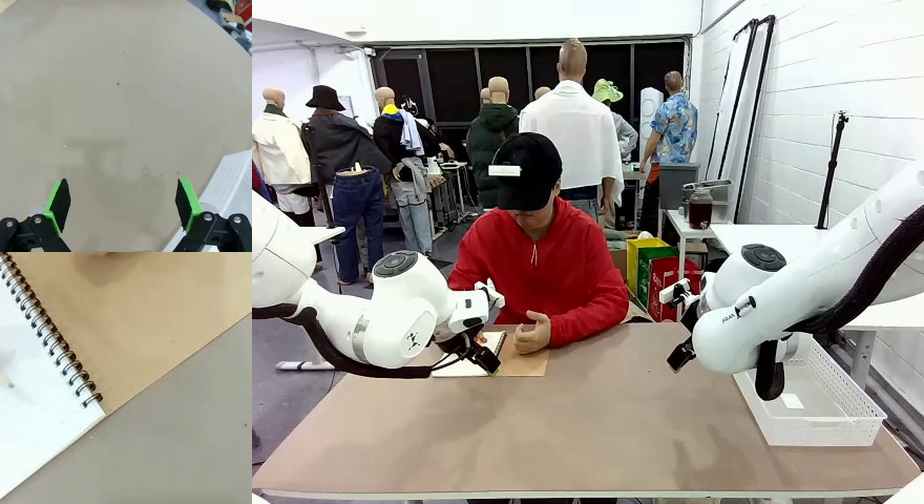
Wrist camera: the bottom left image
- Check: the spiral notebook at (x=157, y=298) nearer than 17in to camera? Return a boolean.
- True
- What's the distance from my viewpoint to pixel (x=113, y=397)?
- Pixel (x=113, y=397) sits about 10.6in away.
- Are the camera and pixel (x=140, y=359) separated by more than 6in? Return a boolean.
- True
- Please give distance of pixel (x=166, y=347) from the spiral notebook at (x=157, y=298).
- Straight line: 1.4in.
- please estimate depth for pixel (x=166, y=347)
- Around 10.5in.
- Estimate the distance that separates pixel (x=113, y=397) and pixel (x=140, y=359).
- Somewhere around 1.1in.
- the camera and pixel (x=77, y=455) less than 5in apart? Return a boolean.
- False
